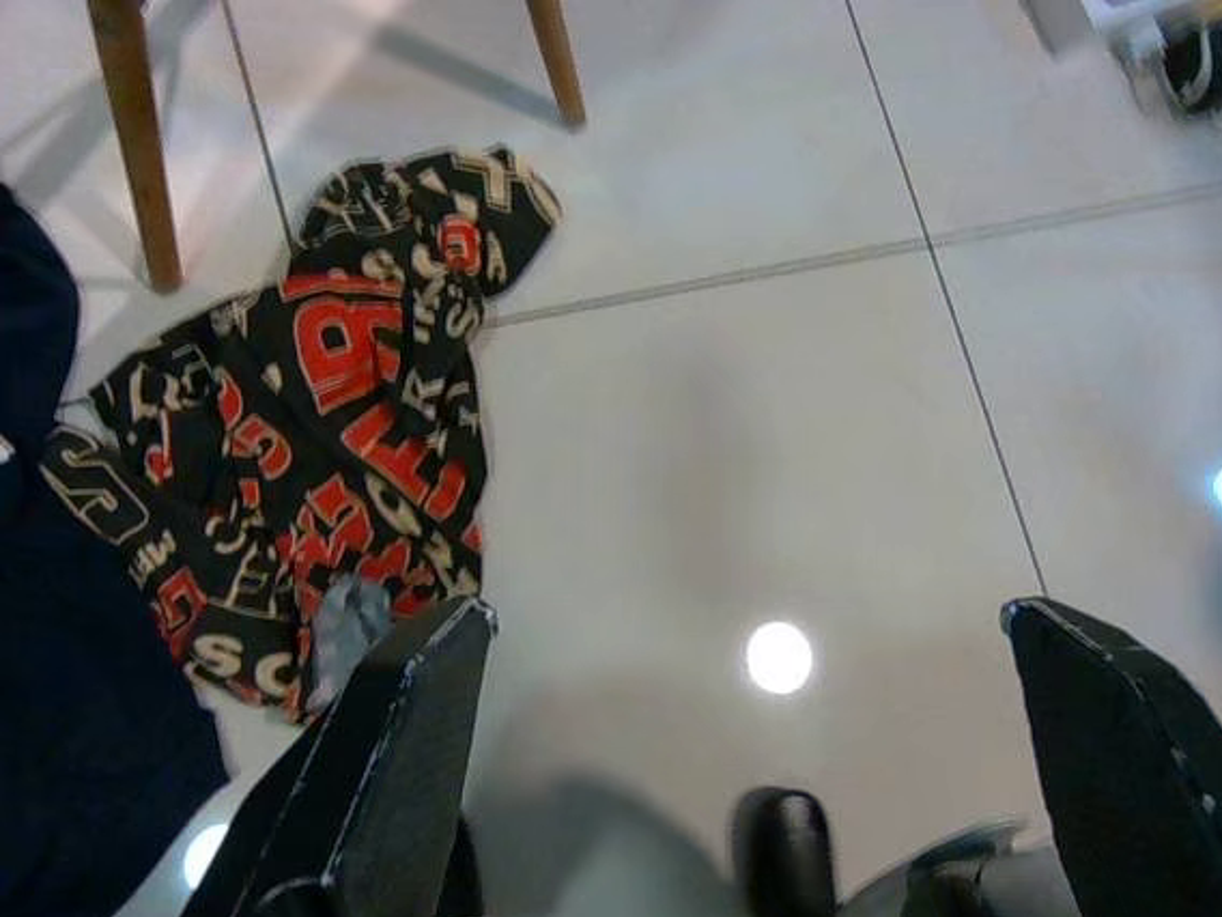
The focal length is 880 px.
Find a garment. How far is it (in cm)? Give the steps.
Position in the image: (297, 431)
Edge pixels: (247, 296), (478, 556)
Apparent span = sqrt((478 - 247)**2 + (556 - 296)**2) = 348 px
Actual span ~ 24.0 cm
Depth = focal length * actual span / apparent span = 880 * 24.0 / 348 = 60.7 cm
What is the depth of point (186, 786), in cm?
59.2
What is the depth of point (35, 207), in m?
0.63
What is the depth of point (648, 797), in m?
0.68
